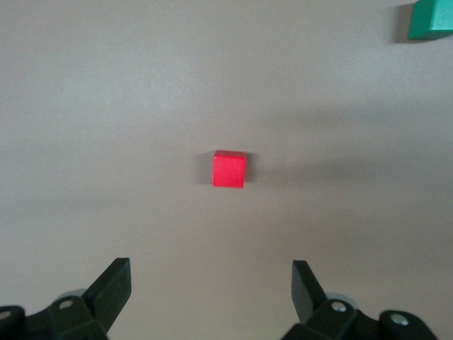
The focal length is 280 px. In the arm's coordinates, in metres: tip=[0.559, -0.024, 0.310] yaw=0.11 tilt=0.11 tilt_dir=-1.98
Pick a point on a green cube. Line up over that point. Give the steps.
Green cube: at (432, 24)
Where the gripper would land: (231, 181)
Error right in the image ≈ 0.275 m
Error up in the image ≈ 0.216 m
Image right, in the arm's axes = (cos(yaw), sin(yaw)) = (cos(0.11), sin(0.11)) = (0.994, 0.110)
Image up, in the arm's axes = (-sin(yaw), cos(yaw)) = (-0.110, 0.994)
Move = error right × image right + error up × image up = 0.275 × (0.994, 0.110) + 0.216 × (-0.110, 0.994) = (0.250, 0.245) m
New position = tip + move = (0.559, -0.024) + (0.250, 0.245) = (0.809, 0.221) m
Distance to move = √(0.250² + 0.245²) = 0.350 m
Lined up before the move (within 0.02 m)? 0.350 ≥ 0.02, so no
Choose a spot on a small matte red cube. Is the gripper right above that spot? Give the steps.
Small matte red cube: at (228, 163)
Where the gripper would land: (231, 181)
Error right in the image ≈ -0.003 m
Error up in the image ≈ 0.029 m
Image right, in the arm's axes = (cos(yaw), sin(yaw)) = (cos(0.11), sin(0.11)) = (0.994, 0.110)
Image up, in the arm's axes = (-sin(yaw), cos(yaw)) = (-0.110, 0.994)
Move = error right × image right + error up × image up = -0.003 × (0.994, 0.110) + 0.029 × (-0.110, 0.994) = (-0.006, 0.028) m
New position = tip + move = (0.559, -0.024) + (-0.006, 0.028) = (0.553, 0.004) m
Distance to move = √((-0.006)² + 0.028²) = 0.029 m
Lined up (within 0.02 m)? 0.029 ≥ 0.02, so no
